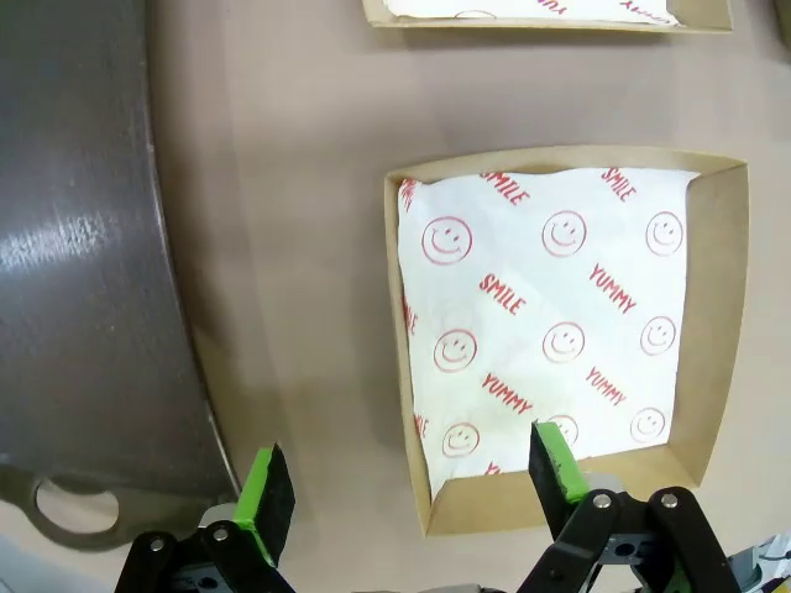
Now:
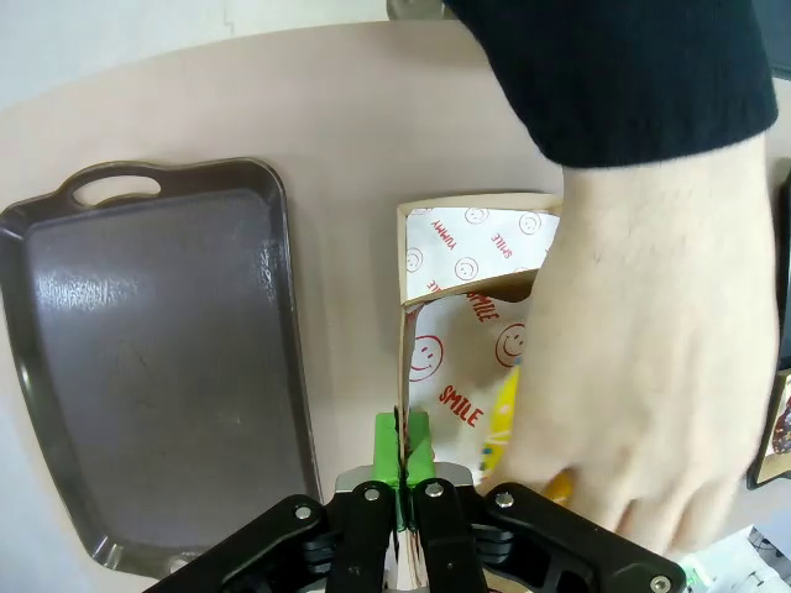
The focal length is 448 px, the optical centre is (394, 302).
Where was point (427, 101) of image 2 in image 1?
out of view
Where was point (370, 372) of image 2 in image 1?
[295, 26]
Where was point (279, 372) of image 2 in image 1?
[131, 53]
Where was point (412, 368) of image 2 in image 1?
moved
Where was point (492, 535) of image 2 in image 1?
on the gripper
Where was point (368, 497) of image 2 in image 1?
on the gripper
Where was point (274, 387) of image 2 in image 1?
[121, 84]
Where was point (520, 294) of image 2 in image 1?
on the gripper
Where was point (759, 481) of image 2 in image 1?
out of view
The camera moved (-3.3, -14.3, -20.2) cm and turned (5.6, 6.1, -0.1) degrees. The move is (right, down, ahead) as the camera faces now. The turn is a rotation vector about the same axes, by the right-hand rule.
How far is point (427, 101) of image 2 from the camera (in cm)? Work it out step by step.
Same point in image 1: out of view, so can't triangulate
Depth ≈ 31.0 cm
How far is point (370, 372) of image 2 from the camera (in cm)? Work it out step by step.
Same point in image 1: (295, 26)
Lens distortion: too large to triangulate
Depth ≈ 34.7 cm
